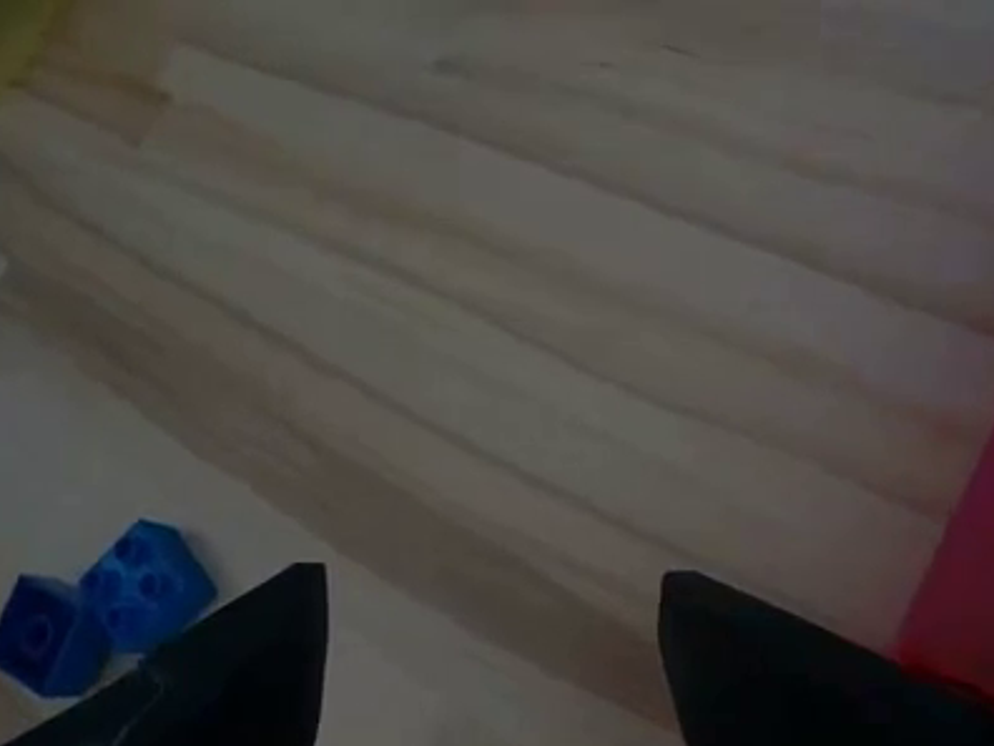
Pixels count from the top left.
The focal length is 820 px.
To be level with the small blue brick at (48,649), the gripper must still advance 0.134 metres.
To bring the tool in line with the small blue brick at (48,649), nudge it left.
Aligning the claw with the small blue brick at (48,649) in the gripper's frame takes 0.136 metres left and 0.099 metres down.
